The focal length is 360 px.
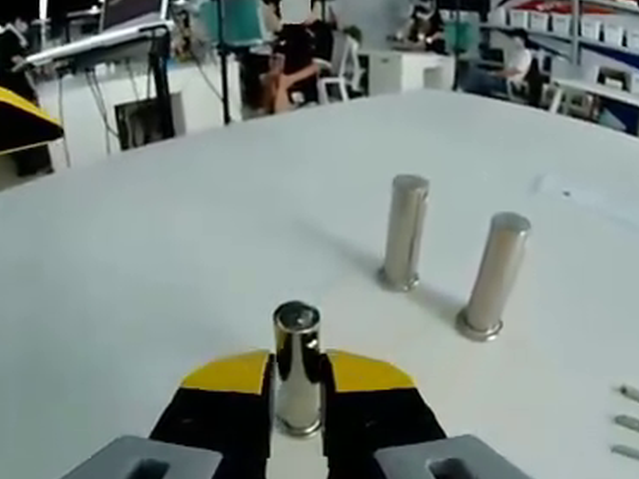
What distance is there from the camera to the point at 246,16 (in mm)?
1455

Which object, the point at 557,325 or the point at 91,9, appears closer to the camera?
the point at 557,325

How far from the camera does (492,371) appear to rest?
152 millimetres

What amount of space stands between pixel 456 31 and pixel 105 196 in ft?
12.544

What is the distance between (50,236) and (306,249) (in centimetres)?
21.1

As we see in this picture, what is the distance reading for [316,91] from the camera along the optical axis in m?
2.188

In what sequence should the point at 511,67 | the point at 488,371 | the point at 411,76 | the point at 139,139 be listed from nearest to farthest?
the point at 488,371
the point at 139,139
the point at 411,76
the point at 511,67

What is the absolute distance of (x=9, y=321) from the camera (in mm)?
155

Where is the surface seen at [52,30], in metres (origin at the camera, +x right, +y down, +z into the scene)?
(-3.134, -2.397, 2.876)

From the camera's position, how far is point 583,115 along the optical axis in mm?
3052

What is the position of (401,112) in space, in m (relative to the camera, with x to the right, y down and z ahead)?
(0.154, -0.228, 0.627)

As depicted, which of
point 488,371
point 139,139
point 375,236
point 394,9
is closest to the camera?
point 488,371

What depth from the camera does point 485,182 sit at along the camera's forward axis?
1.140ft

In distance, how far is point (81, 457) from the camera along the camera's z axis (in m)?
0.102

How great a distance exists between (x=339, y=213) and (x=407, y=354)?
147mm

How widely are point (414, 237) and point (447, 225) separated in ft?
0.304

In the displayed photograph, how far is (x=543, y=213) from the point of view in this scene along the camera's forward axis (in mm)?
286

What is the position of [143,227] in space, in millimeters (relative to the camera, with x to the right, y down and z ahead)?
(-138, -7, 262)

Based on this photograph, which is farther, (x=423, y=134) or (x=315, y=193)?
(x=423, y=134)

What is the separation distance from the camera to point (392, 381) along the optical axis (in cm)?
8.6

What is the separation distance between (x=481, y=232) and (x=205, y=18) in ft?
5.852

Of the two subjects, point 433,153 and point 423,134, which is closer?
point 433,153

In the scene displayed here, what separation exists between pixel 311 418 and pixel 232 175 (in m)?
0.280
